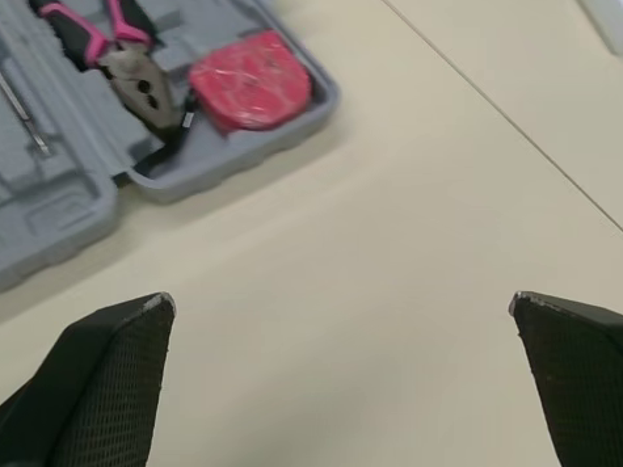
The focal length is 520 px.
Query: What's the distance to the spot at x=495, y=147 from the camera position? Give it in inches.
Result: Around 12.1 inches
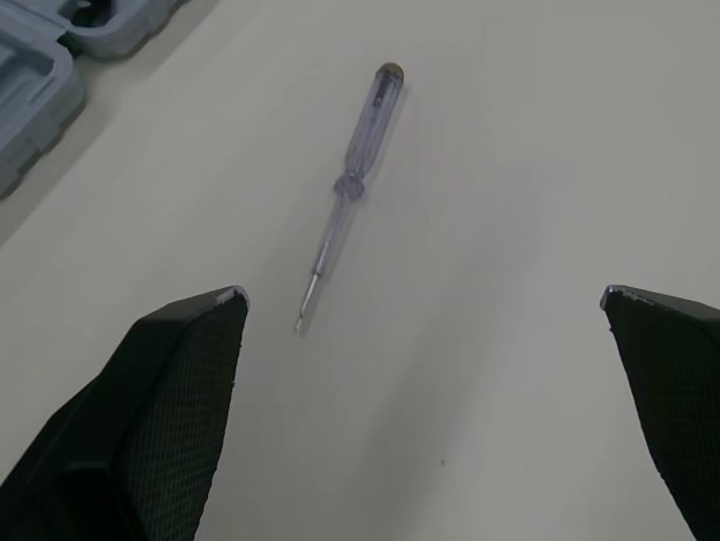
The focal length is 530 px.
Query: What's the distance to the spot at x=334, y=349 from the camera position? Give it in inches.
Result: Around 8.4 inches
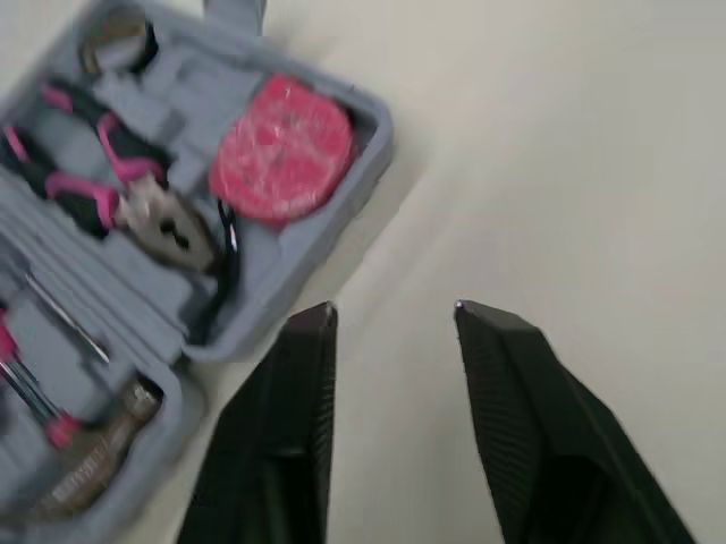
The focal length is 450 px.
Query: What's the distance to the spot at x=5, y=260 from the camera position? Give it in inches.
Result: Around 8.4 inches
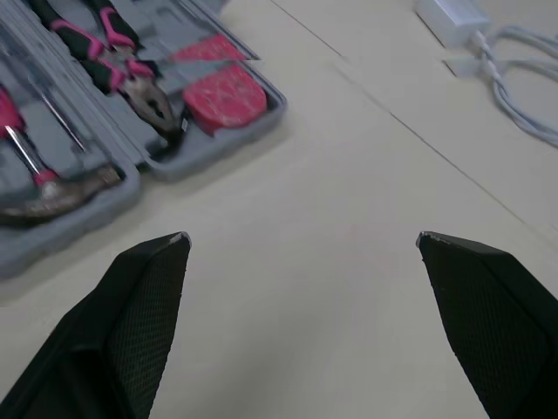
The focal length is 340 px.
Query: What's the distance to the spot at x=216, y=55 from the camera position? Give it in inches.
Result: Around 11.4 inches
